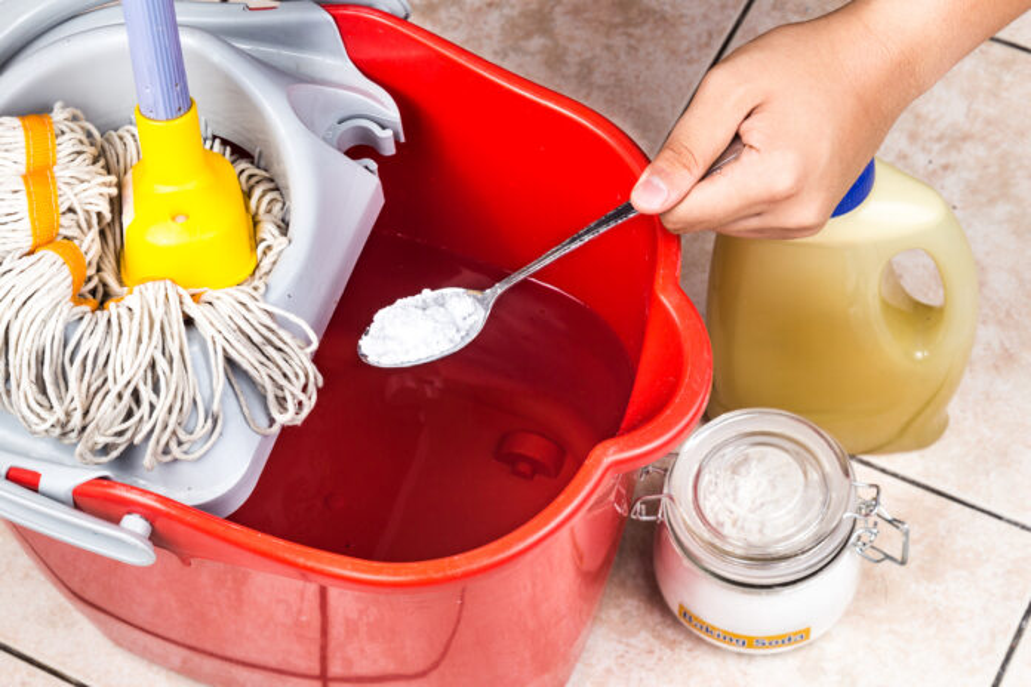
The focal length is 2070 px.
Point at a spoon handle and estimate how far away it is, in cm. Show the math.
Location: (600, 228)
Endpoints: (488, 290), (742, 145)
Size in the image = sqrt((742 - 488)^2 + (290 - 145)^2) = 292 px
True size ≈ 12.0 cm
Distance from the camera = focal length * true size / size in the image = 2070 * 12.0 / 292 = 85.1 cm
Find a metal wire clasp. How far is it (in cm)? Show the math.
Location: (871, 529)
Endpoints: (855, 481), (898, 564)
Size in the image = sqrt((898 - 855)^2 + (564 - 481)^2) = 93 px
True size ≈ 4.1 cm
Distance from the camera = focal length * true size / size in the image = 2070 * 4.1 / 93 = 91.3 cm
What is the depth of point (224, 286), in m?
0.847
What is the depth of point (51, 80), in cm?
88.2
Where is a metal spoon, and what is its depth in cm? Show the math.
Location: (528, 270)
Endpoints: (371, 364), (741, 142)
Size in the image = sqrt((741 - 371)^2 + (364 - 142)^2) = 431 px
True size ≈ 18.0 cm
Distance from the camera = focal length * true size / size in the image = 2070 * 18.0 / 431 = 86.5 cm
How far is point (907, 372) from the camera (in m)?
0.961
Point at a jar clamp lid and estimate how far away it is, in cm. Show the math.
Location: (769, 501)
Endpoints: (639, 501), (905, 524)
Size in the image = sqrt((905 - 639)^2 + (524 - 501)^2) = 267 px
True size ≈ 11.6 cm
Distance from the camera = focal length * true size / size in the image = 2070 * 11.6 / 267 = 89.9 cm
